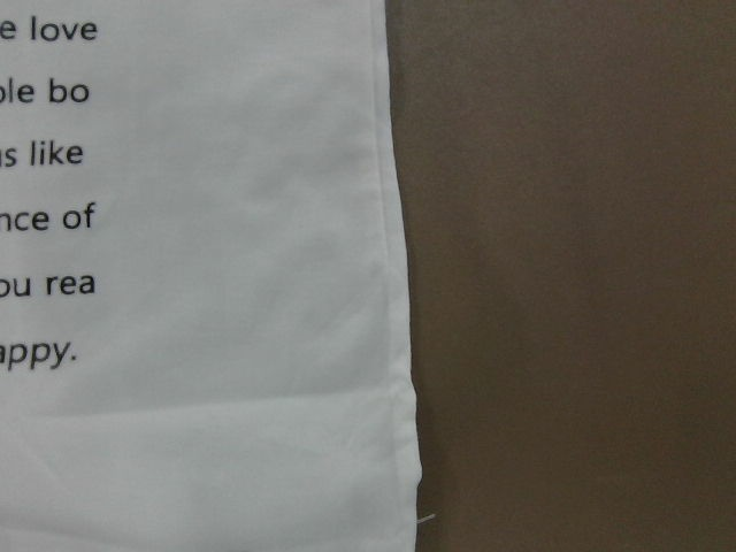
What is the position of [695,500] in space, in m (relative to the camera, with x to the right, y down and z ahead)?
(0.113, 0.079, 0.184)

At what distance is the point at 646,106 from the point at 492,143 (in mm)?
59

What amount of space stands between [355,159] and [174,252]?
0.231 feet

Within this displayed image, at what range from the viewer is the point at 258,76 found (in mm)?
187

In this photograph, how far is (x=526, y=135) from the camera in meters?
0.19

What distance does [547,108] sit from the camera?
0.632 ft

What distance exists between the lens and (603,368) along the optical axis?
0.19m

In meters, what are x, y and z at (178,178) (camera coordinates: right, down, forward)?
(-0.066, -0.033, 0.184)

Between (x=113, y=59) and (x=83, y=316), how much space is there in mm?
91

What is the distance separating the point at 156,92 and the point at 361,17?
0.08m

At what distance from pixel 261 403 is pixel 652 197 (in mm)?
156

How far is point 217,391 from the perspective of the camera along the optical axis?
179mm

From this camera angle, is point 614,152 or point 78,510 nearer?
point 78,510

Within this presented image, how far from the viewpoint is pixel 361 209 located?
0.611 feet

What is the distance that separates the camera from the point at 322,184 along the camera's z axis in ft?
0.61

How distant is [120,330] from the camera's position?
18.0 centimetres

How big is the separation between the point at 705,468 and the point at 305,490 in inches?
5.46

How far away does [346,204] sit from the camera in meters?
0.19

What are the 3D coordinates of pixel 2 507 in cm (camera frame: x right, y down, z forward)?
(-11.8, 7.5, 17.0)
